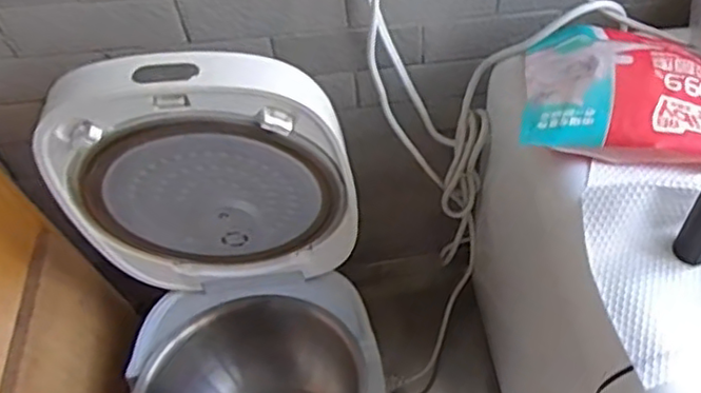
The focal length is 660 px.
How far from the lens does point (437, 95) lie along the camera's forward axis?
0.739 metres

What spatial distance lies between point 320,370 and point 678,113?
0.451 metres

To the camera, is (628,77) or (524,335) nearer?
(628,77)

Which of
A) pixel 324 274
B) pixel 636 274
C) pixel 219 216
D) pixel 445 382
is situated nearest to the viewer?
pixel 636 274

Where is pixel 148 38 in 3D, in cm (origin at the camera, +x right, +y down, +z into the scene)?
(-17.7, -14.1, 67.0)

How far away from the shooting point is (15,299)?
704 mm

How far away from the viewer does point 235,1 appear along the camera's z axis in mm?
652

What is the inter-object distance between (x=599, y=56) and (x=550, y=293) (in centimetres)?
36.7

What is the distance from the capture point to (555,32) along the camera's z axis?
599mm

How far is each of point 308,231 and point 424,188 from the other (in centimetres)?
19.3

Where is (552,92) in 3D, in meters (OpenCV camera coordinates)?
(0.175, -0.090, 0.553)

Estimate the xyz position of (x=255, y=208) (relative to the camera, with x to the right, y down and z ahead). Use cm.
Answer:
(-8.7, 1.4, 67.5)

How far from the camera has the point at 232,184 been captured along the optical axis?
2.110 feet

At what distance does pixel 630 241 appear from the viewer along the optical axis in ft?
1.503

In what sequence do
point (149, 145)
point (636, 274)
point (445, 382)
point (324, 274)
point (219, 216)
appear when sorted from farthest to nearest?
point (445, 382), point (324, 274), point (219, 216), point (149, 145), point (636, 274)

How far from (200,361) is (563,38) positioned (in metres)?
0.526

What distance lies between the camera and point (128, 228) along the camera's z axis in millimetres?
680

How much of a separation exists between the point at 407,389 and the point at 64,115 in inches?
21.27

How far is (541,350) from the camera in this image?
0.830 meters

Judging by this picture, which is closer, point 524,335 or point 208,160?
point 208,160

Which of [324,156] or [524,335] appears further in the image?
[524,335]

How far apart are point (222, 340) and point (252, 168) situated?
24.2 centimetres

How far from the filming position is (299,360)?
729mm
